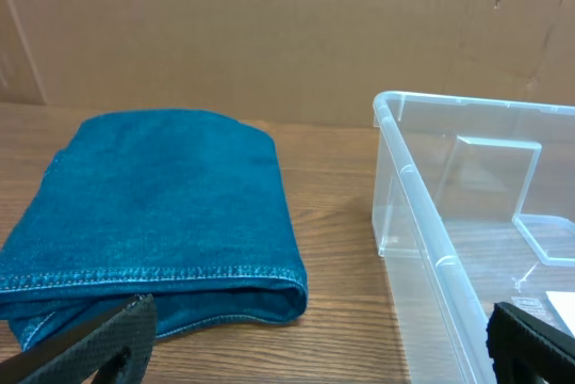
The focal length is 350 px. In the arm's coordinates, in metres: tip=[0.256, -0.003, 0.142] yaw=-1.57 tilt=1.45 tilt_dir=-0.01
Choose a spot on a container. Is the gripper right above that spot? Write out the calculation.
Container: pixel (516, 191)
Going straight down, the gripper lands: below the picture
Offset right in the picture ≈ 0.231 m
Offset up in the picture ≈ 0.262 m
Picture right, in the arm's axes = (cos(yaw), sin(yaw)) = (cos(-1.57), sin(-1.57)) = (0.001, -1.000)
Picture up, in the arm's axes = (-sin(yaw), cos(yaw)) = (1.000, 0.001)
Move = offset right · picture right + offset up · picture up = 0.231 · (0.001, -1.000) + 0.262 · (1.000, 0.001) = (0.262, -0.231) m
Goal = tip + move = (0.256, -0.003) + (0.262, -0.231) = (0.518, -0.234) m
Distance to move = √(0.262² + (-0.231)²) = 0.349 m
Lined up (within 0.02 m)? 0.349 ≥ 0.02, so no
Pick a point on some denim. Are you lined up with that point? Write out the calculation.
Denim: pixel (154, 219)
Going straight down, the gripper lands: below the picture
Offset right in the picture ≈ -0.122 m
Offset up in the picture ≈ 0.155 m
Picture right, in the arm's axes = (cos(yaw), sin(yaw)) = (cos(-1.57), sin(-1.57)) = (0.001, -1.000)
Picture up, in the arm's axes = (-sin(yaw), cos(yaw)) = (1.000, 0.001)
Move = offset right · picture right + offset up · picture up = -0.122 · (0.001, -1.000) + 0.155 · (1.000, 0.001) = (0.155, 0.122) m
Goal = tip + move = (0.256, -0.003) + (0.155, 0.122) = (0.411, 0.119) m
Distance to move = √(0.155² + 0.122²) = 0.197 m
Lined up (within 0.02 m)? 0.197 ≥ 0.02, so no
